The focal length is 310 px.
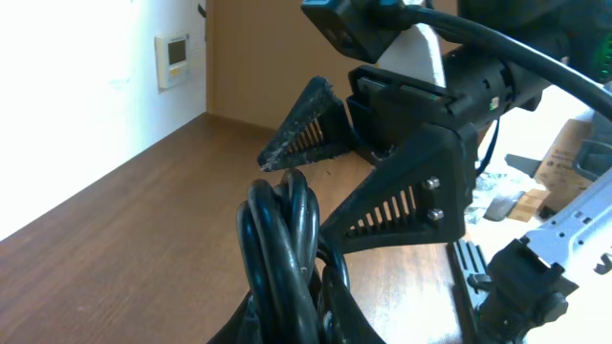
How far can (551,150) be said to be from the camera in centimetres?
218.8

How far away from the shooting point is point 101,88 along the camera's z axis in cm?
60.0

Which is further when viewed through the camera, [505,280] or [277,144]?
[505,280]

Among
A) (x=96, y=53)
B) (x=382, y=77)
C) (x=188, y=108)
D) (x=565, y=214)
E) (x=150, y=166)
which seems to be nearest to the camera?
(x=382, y=77)

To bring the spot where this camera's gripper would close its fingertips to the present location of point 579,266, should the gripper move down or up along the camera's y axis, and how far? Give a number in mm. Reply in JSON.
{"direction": "down", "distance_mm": 80}

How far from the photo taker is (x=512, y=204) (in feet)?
7.27

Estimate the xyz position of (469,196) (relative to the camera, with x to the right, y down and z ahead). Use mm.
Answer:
(80, 12, 152)

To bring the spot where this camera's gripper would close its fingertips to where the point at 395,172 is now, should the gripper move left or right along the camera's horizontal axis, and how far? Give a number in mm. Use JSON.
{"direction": "right", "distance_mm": 41}

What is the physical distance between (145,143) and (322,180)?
1.490ft

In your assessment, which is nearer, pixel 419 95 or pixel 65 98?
pixel 419 95

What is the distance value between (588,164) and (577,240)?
2.15 meters

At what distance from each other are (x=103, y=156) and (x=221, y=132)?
346mm

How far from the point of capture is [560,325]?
20.41 inches

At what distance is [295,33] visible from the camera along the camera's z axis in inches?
34.46

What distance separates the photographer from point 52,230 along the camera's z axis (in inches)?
20.29

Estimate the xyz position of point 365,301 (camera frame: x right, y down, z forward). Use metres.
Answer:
(0.096, 0.208, 0.501)

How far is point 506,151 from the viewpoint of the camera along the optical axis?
2.31 m

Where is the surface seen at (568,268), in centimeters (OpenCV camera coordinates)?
(31.5, 11.5, 37.0)

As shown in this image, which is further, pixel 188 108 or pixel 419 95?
pixel 188 108

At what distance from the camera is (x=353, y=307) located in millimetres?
68

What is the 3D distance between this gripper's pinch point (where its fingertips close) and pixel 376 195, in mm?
64

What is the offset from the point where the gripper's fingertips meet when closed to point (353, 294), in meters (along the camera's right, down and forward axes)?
(0.077, 0.167, 0.413)

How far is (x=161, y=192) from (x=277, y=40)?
0.54 meters

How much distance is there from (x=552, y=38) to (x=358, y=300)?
42.8cm

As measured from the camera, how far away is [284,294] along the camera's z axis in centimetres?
6.6

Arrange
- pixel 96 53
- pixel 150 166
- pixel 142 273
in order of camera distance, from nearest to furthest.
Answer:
pixel 142 273 < pixel 96 53 < pixel 150 166

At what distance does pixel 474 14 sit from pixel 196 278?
0.48m
